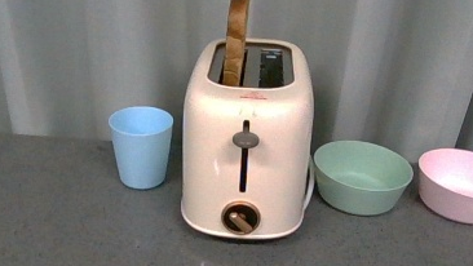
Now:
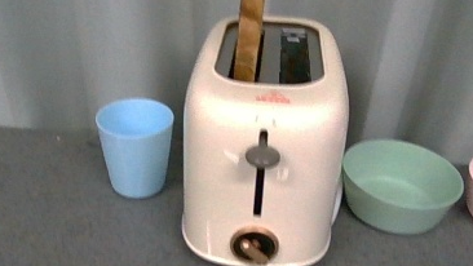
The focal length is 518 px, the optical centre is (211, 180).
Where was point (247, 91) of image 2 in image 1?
[233, 91]
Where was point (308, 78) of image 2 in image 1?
[282, 84]
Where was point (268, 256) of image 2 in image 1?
[252, 226]
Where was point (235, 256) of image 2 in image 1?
[226, 227]
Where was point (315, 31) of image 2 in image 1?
[289, 49]
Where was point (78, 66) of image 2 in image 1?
[90, 81]
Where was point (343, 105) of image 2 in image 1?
[309, 102]
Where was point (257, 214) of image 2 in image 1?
[243, 191]
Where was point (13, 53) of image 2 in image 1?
[36, 70]
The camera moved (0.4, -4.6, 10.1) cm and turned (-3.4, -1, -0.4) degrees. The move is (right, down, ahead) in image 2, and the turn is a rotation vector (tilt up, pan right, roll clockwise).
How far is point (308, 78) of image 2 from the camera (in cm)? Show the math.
In image 1: (282, 84)
Lens distortion: small
Corrected for the turn = (282, 84) rotated by (3.4, 1, 0.4) degrees = (293, 52)
Shift in y = 52 − 78 = -26 px
Pixels from centre = 52 − 180 = -128 px
Depth = (focal length × move down − pixels from centre × move ahead) / shift = (518 × (-4.6) − (-128) × 10.1) / (-26) = (-2382.8 − (-1292.8)) / (-26) = -1090 / (-26) = 41.9 cm
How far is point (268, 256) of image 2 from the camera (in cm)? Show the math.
In image 1: (252, 226)
Lens distortion: small
Corrected for the turn = (252, 226) rotated by (3.4, 1, 0.4) degrees = (261, 196)
Shift in y = 196 − 256 = -60 px
Pixels from centre = 196 − 180 = 16 px
Depth = (focal length × move down − pixels from centre × move ahead) / shift = (518 × (-4.6) − 16 × 10.1) / (-60) = (-2382.8 − 161.6) / (-60) = -2544.4 / (-60) = 42.4 cm
